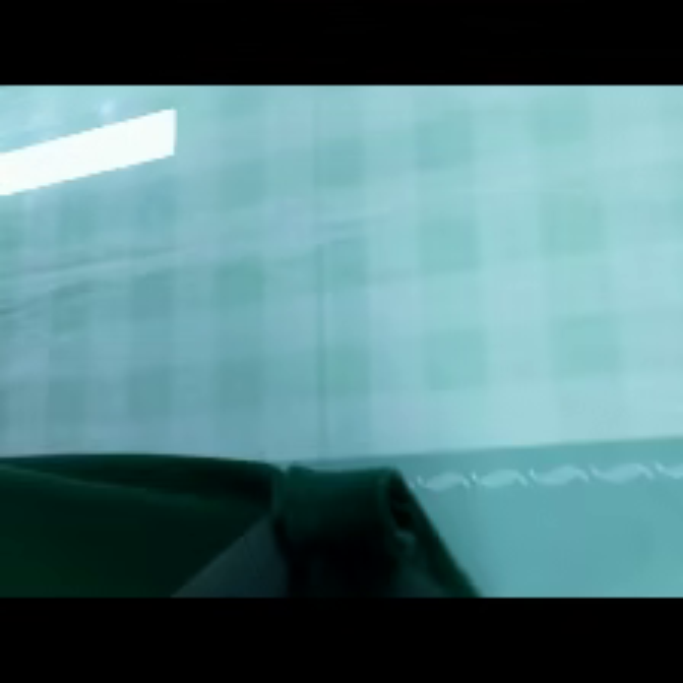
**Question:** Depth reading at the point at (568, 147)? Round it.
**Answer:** approx. 48 centimeters

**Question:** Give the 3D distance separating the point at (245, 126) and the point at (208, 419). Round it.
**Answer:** approx. 24 centimeters

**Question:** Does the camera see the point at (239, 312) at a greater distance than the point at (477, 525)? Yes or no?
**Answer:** yes

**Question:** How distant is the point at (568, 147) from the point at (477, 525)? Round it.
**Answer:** approx. 26 centimeters

